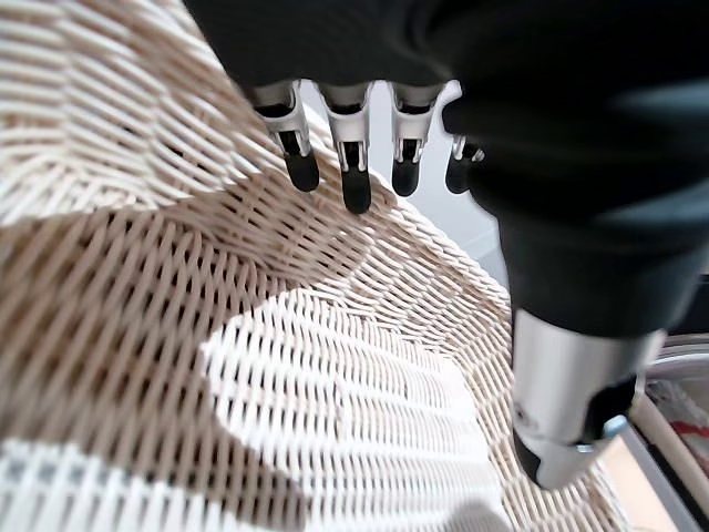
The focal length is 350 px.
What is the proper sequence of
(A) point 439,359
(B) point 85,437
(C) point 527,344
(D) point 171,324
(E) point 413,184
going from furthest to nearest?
(A) point 439,359, (E) point 413,184, (D) point 171,324, (B) point 85,437, (C) point 527,344

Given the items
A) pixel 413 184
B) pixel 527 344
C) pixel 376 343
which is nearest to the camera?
pixel 527 344

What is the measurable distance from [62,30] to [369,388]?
172 mm

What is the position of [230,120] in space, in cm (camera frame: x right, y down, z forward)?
(-4.7, -5.9, 12.6)

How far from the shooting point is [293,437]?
0.430ft

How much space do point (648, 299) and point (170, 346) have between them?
0.12 metres

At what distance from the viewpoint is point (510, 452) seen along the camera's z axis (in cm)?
23.3

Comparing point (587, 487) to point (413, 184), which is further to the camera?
point (587, 487)

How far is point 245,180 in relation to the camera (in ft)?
0.46

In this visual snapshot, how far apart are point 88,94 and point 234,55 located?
2.75 inches

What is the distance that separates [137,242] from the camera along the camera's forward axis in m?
0.12

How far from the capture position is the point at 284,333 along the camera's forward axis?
0.15 metres

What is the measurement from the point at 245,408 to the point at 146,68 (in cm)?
11.6

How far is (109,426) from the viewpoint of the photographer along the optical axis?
0.09m

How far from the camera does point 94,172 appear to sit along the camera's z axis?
0.393 feet

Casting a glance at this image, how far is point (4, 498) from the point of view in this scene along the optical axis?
0.07 meters

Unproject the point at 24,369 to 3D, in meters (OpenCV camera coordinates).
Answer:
(-0.082, 0.021, 0.084)

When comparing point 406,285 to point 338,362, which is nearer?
point 338,362

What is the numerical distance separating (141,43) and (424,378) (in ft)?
0.68

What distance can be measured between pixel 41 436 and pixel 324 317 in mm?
114

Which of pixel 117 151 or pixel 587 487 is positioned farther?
pixel 587 487

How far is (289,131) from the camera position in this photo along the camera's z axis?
4.44 inches

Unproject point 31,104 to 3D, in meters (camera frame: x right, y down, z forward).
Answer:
(-0.097, -0.053, 0.101)
